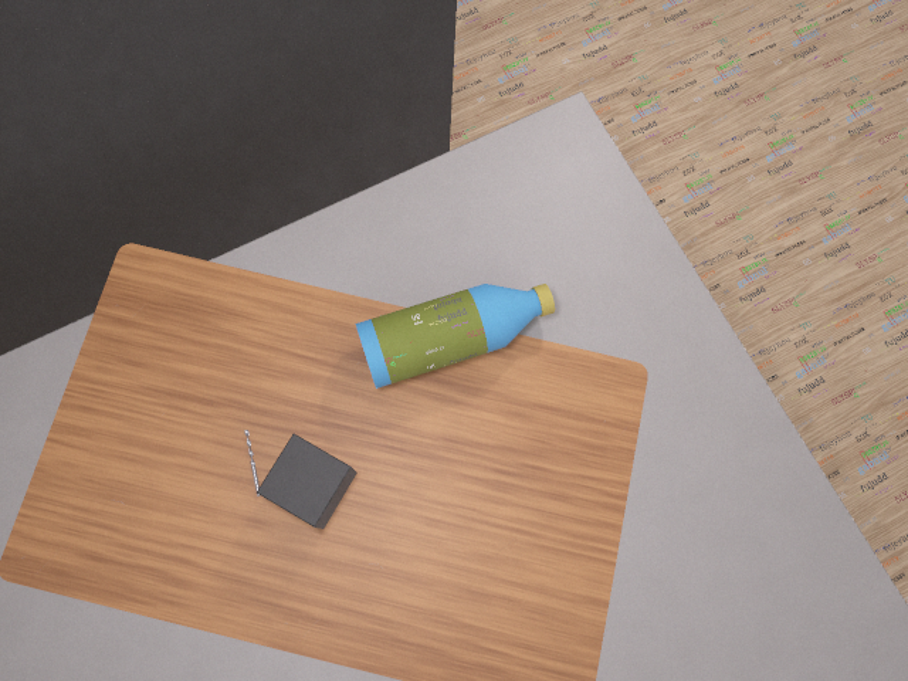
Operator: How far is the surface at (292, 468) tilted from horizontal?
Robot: 0 deg.
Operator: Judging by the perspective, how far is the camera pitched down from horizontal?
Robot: 75 deg.
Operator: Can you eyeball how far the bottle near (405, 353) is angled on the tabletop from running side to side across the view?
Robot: 19 deg.
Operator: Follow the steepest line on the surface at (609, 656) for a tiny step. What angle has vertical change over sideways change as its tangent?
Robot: 0 deg.
